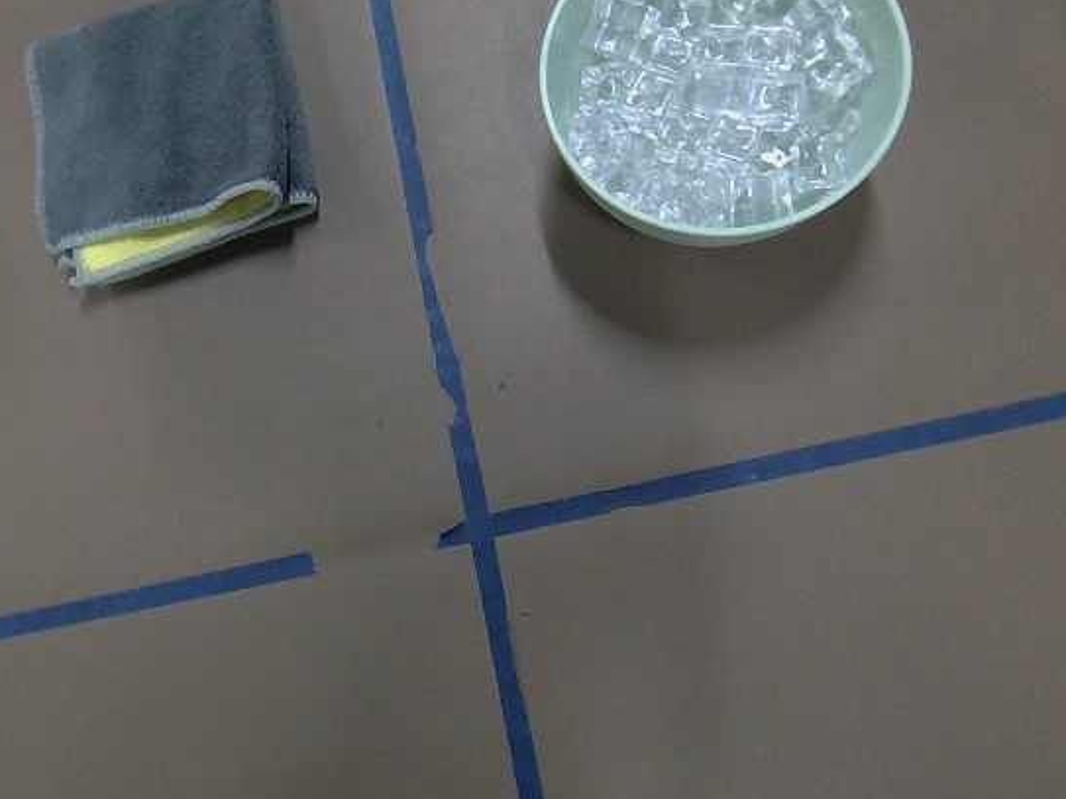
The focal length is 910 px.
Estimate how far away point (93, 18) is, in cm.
44.4
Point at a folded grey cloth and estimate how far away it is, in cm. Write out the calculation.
Position in the image: (169, 118)
Opposite edges: (35, 168), (300, 100)
Size in pixels = √((300 - 35)² + (168 - 100)²) = 274 px
Actual size ≈ 12.7 cm
Depth = focal length × actual size / size in pixels = 910 × 12.7 / 274 = 42.2 cm
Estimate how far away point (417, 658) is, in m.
0.371
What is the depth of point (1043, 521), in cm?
34.8
